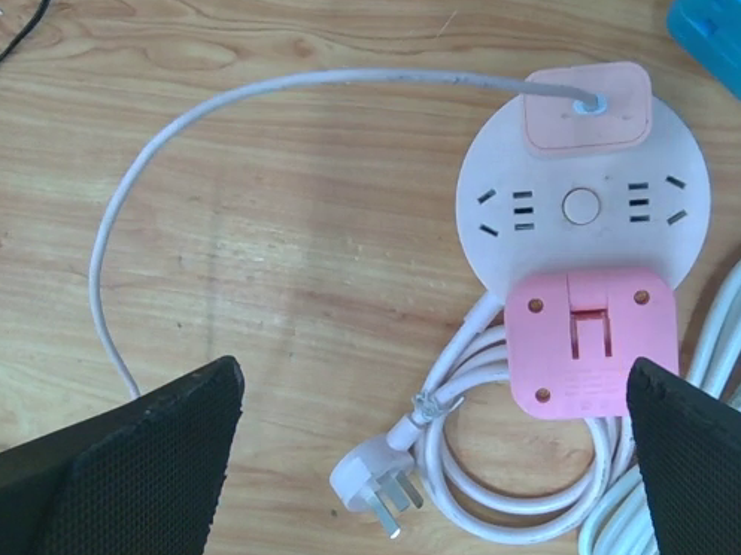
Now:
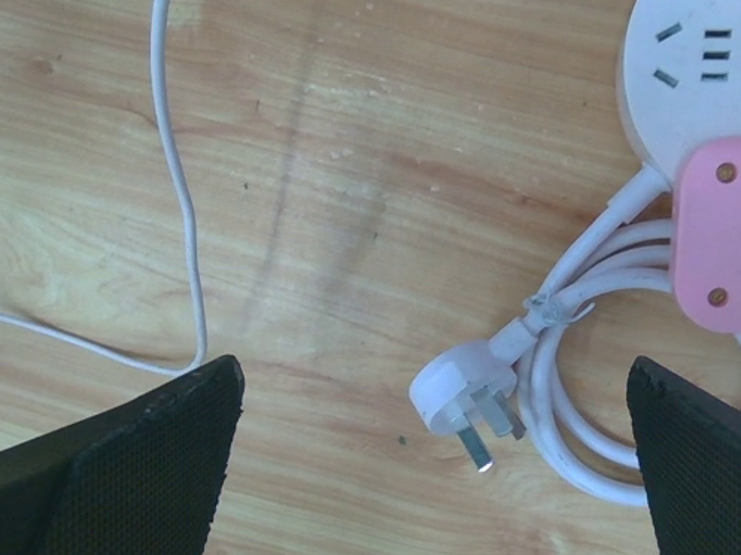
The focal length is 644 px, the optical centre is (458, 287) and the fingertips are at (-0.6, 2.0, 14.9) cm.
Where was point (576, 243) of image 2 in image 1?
[445, 351]
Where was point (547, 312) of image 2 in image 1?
[428, 408]
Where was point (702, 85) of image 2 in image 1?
[516, 233]
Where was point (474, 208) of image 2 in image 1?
[366, 326]
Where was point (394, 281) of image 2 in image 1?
[310, 388]
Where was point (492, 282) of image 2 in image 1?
[387, 382]
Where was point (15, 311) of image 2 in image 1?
out of view
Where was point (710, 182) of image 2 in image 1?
[525, 313]
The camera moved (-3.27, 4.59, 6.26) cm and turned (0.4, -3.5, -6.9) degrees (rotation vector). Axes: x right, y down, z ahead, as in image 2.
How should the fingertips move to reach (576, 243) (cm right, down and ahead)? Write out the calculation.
Match in image 1: (445, 351)
Lens distortion: small
Corrected for the turn = (445, 351) rotated by (-0.4, 3.5, 6.9) degrees = (476, 356)
Disparity in y = 356 - 243 = 113 px
Pixels from centre = 356 - 287 = 69 px
Depth = (focal length × move down - pixels from centre × move ahead) / disparity = (644 × 4.59 - 69 × 6.26) / 113 = (2955.96 - 431.94) / 113 = 2524.02 / 113 = 22.3 cm
Right of the camera = (x - centre x) × depth / focal length = (576 - 458) × 22.3 / 644 = 4.1 cm
Down from the camera = (y - centre y) × depth / focal length = (243 - 287) × 22.3 / 644 = -1.5 cm
From the fingertips = (right, down, depth) - fingertips = (4.1, -1.5, 22.3) - (-0.6, 2.0, 14.9) = (4.7, -3.5, 7.4) cm
Between the fingers? no
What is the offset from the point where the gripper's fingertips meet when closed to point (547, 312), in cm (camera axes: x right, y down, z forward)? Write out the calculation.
Match in image 1: (428, 408)
Lens distortion: small
Corrected for the turn = (428, 408) rotated by (-0.4, 3.5, 6.9) degrees = (453, 410)
Disparity in y = 410 - 312 = 98 px
Pixels from centre = 410 - 287 = 123 px
Depth = (focal length × move down - pixels from centre × move ahead) / disparity = (644 × 4.59 - 123 × 6.26) / 98 = (2955.96 - 769.98) / 98 = 2185.98 / 98 = 22.3 cm
Right of the camera = (x - centre x) × depth / focal length = (547 - 458) × 22.3 / 644 = 3.1 cm
Down from the camera = (y - centre y) × depth / focal length = (312 - 287) × 22.3 / 644 = 0.9 cm
From the fingertips = (right, down, depth) - fingertips = (3.1, 0.9, 22.3) - (-0.6, 2.0, 14.9) = (3.7, -1.1, 7.4) cm
Between the fingers? no
